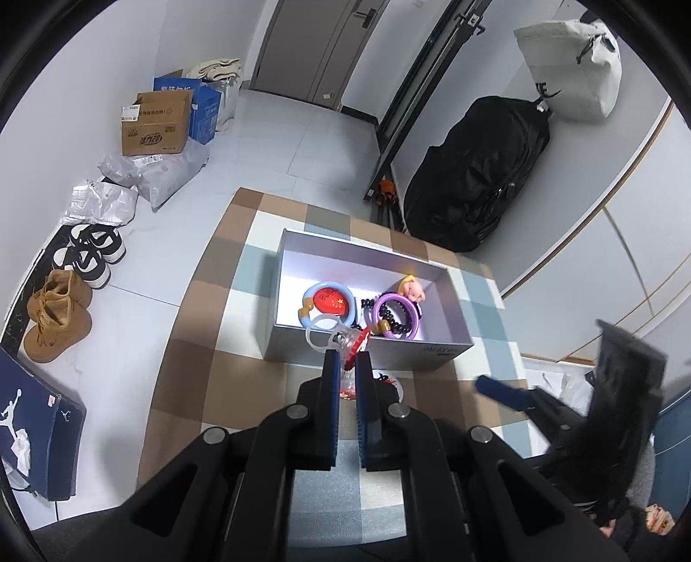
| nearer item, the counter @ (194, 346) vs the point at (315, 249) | The counter @ (194, 346) |
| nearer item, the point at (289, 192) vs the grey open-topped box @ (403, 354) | The grey open-topped box @ (403, 354) |
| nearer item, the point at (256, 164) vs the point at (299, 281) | The point at (299, 281) |
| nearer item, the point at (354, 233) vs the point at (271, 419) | The point at (271, 419) |
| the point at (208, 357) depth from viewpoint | 19 centimeters |
